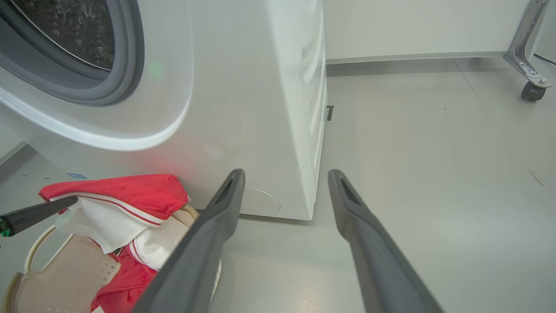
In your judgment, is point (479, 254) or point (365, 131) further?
point (365, 131)

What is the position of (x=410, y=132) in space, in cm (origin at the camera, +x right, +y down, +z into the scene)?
(37.2, -11.4, 56.7)

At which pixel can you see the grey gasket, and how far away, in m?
[126,65], 0.233 m

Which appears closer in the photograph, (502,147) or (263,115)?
(263,115)

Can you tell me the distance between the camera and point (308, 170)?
343 mm

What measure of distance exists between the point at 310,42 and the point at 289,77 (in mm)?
179

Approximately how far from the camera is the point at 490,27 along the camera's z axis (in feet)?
1.913

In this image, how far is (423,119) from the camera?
0.588 meters

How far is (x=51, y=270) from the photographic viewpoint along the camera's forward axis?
34.0 cm

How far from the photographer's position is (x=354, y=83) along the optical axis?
0.815 metres

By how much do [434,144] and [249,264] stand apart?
528mm

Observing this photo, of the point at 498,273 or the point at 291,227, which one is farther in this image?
the point at 291,227

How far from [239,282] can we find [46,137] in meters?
0.440

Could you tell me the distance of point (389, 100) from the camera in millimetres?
682

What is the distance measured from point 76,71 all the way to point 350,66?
93.6 centimetres

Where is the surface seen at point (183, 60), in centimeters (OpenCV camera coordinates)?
(-9.4, -11.9, 21.8)

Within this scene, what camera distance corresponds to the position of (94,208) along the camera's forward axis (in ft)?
0.847

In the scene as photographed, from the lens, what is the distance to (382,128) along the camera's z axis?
1.985 ft

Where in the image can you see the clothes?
[130,191]
